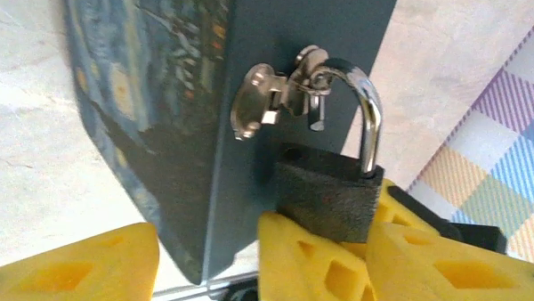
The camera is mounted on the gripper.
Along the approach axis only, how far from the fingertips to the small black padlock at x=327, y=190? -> Approximately 0.015 m
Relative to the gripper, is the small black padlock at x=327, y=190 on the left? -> Nope
